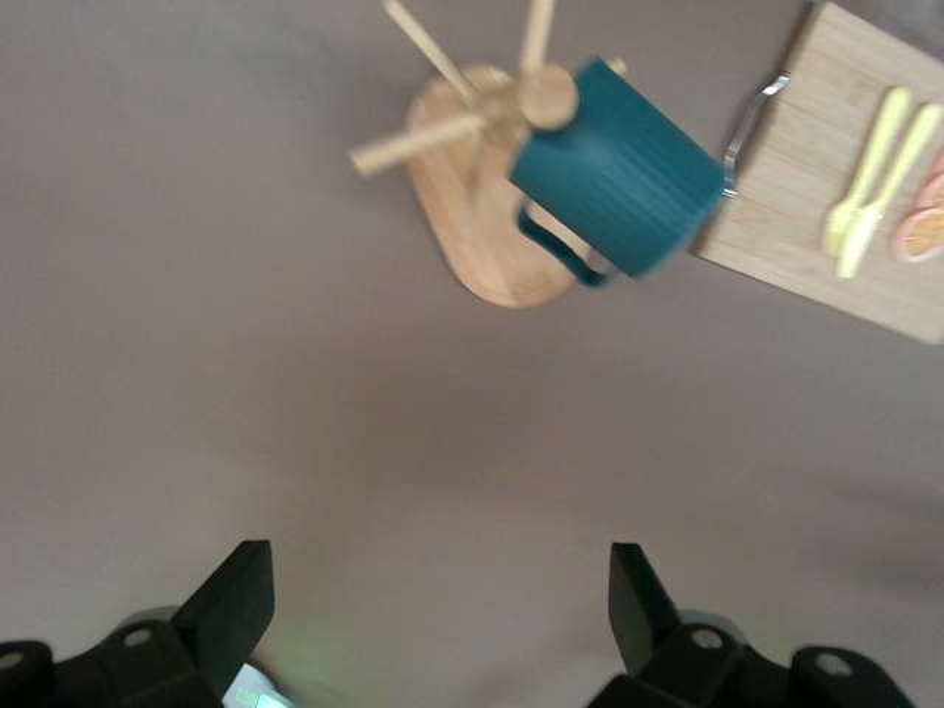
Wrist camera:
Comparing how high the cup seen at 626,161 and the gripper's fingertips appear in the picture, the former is higher.
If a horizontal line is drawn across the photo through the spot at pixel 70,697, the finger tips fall above it.
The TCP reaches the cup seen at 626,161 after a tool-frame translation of 0.082 m to the right, 0.147 m up and 0.123 m forward.
